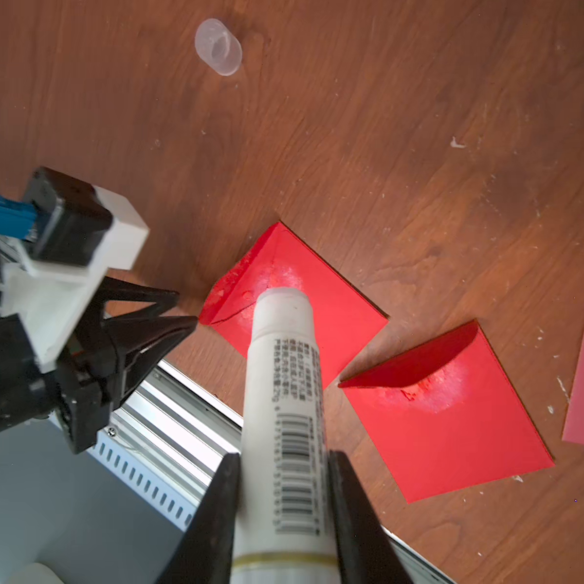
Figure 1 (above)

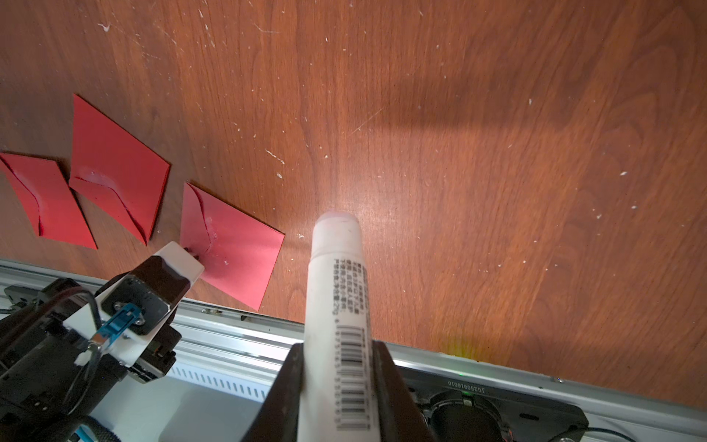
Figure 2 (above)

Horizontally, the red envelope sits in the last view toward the left.
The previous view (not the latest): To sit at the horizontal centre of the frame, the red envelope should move left.
